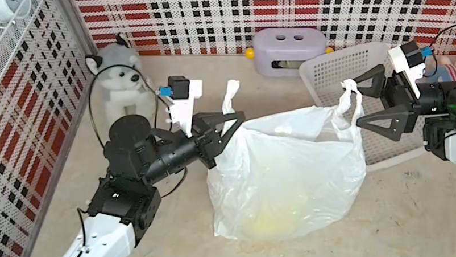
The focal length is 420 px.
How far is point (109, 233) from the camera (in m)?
0.533
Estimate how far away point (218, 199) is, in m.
0.821
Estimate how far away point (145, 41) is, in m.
1.237
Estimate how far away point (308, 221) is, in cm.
87.4
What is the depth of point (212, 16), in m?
1.184
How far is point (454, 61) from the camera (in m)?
1.141
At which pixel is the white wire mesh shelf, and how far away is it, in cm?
(4, 6), 71.2 cm
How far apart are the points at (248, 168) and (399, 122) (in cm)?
27.4
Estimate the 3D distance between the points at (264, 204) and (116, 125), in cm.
36.8
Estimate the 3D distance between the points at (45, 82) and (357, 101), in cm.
78.2
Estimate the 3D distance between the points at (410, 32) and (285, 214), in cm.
69.3
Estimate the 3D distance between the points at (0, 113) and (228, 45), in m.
0.622
